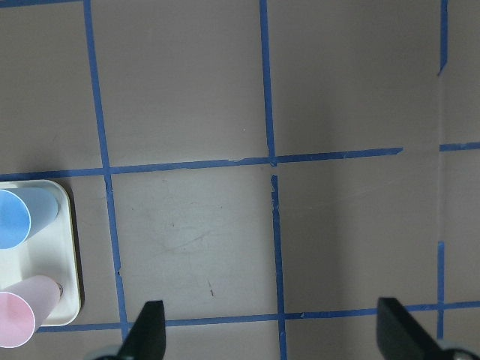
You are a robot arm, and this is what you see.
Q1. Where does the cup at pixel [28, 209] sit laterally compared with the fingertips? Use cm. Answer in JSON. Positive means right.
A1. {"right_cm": -27.7}

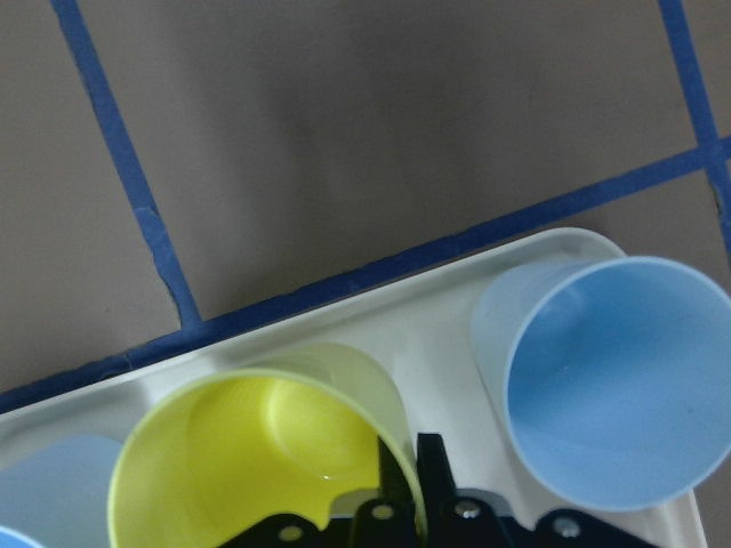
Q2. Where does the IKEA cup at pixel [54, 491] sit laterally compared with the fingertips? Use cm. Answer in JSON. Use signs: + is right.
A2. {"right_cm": -11.4}

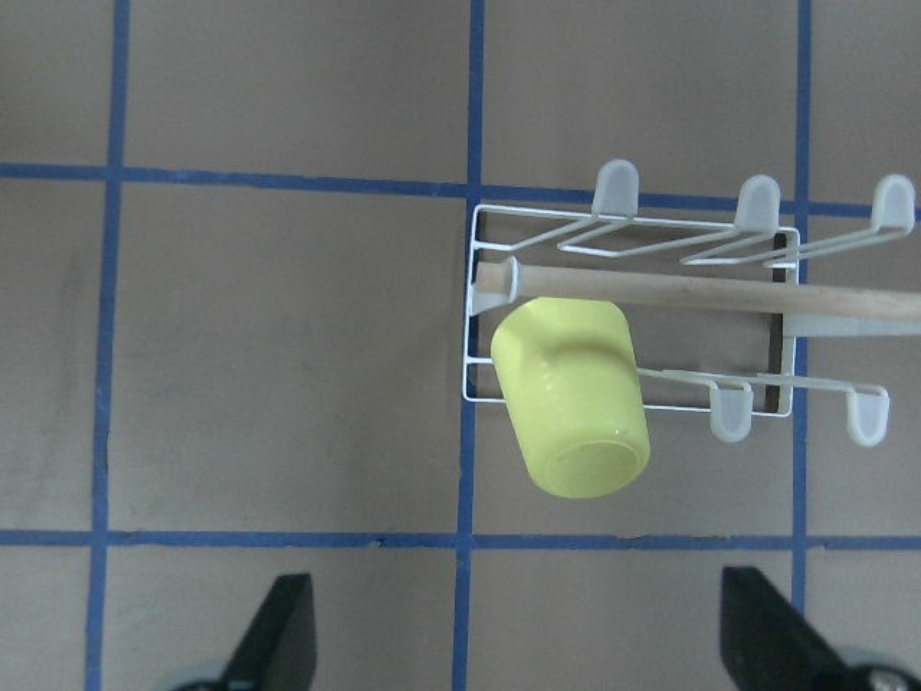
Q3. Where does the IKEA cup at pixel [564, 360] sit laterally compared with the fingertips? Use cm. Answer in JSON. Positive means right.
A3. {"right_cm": 3.6}

